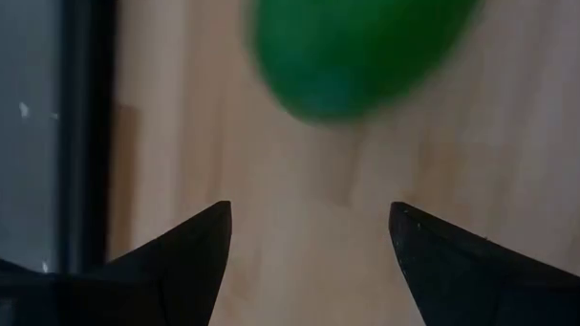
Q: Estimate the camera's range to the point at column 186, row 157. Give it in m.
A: 0.155 metres
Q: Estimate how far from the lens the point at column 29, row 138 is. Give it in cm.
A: 17.6 centimetres
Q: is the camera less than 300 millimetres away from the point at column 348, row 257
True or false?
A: true
